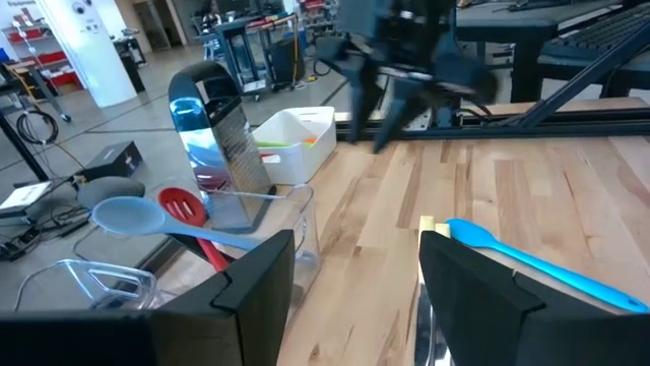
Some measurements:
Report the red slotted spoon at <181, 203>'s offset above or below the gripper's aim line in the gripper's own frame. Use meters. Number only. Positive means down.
0.128
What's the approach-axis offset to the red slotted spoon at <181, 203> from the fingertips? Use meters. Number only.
0.334
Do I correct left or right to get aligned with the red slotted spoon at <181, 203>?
left
